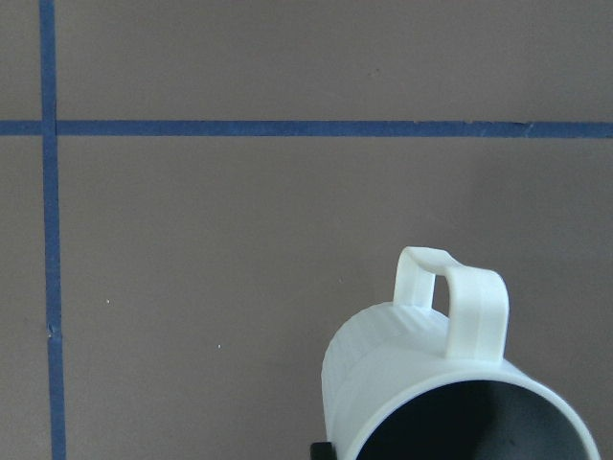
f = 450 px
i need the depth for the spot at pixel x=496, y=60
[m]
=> 0.277
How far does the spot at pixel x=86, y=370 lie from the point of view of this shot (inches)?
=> 11.7
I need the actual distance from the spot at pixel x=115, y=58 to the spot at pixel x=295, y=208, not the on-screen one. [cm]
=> 15.0
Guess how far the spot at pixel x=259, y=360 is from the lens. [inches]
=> 11.5
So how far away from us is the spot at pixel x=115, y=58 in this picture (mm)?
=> 284
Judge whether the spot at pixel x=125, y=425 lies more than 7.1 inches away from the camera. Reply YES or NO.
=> YES
